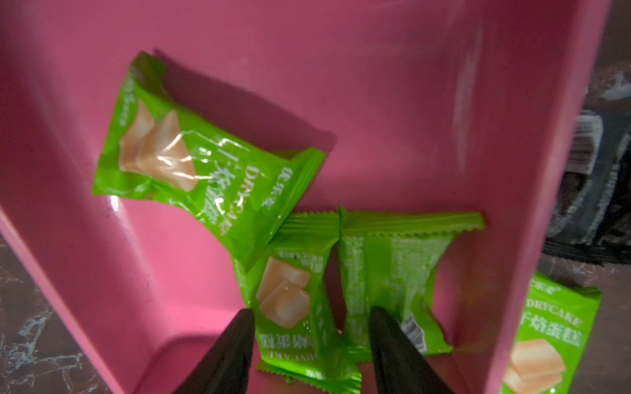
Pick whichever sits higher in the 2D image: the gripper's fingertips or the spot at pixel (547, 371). the gripper's fingertips
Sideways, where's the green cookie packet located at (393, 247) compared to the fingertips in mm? right 29 mm
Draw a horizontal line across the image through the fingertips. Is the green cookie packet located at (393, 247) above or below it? above
